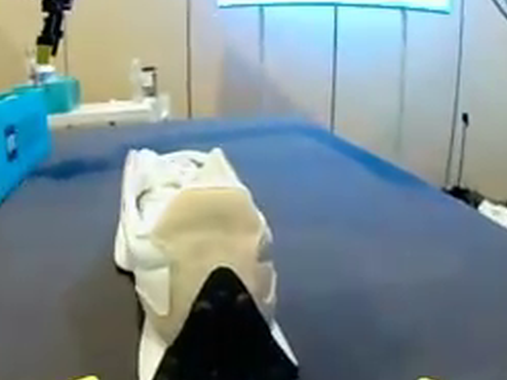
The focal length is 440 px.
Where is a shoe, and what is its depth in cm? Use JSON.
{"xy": [193, 266], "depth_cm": 20.2}
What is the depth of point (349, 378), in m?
0.25
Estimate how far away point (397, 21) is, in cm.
215.4
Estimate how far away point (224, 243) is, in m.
0.20
